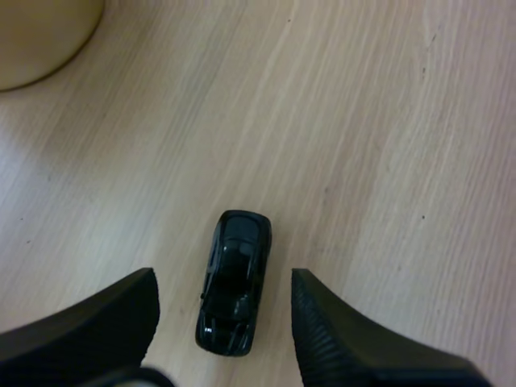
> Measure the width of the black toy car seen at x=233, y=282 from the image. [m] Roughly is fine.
0.03
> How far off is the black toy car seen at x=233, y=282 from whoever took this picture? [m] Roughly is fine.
0.14
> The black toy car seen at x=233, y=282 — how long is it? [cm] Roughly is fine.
7
